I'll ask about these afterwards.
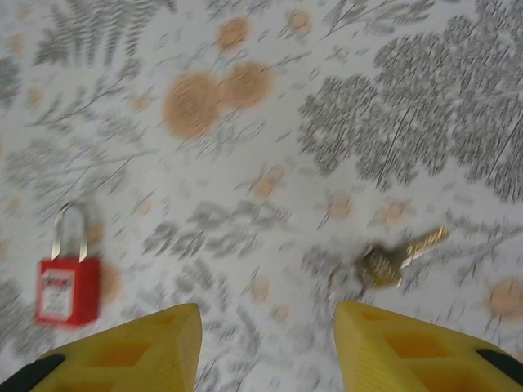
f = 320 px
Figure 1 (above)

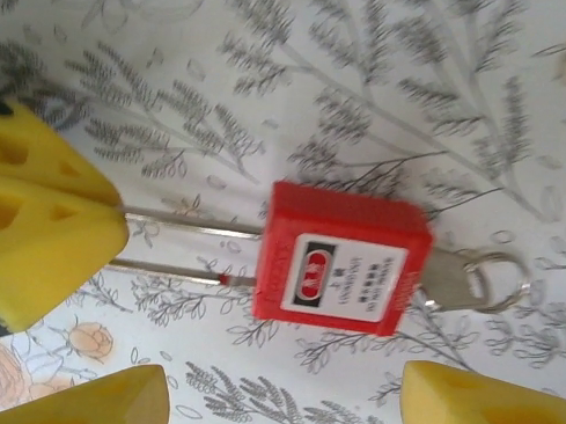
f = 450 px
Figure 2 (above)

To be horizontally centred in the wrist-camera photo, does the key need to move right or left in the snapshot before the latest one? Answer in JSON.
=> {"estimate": "left"}
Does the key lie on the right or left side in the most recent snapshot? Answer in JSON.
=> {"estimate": "right"}
